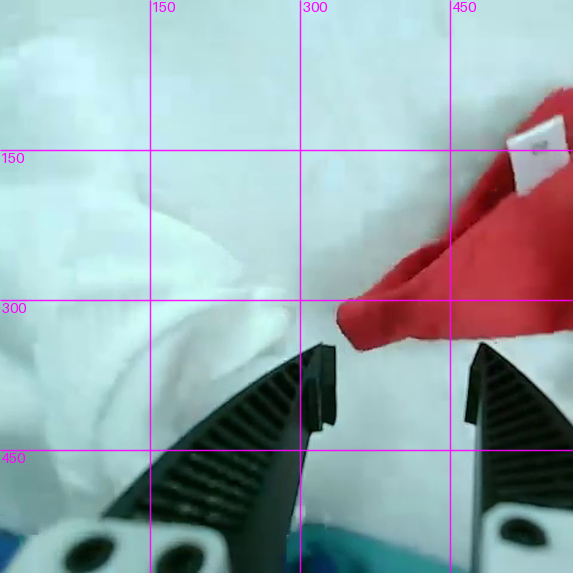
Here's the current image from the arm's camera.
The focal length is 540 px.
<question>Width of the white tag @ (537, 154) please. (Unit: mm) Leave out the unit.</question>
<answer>16</answer>
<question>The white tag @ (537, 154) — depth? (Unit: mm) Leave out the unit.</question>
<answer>149</answer>
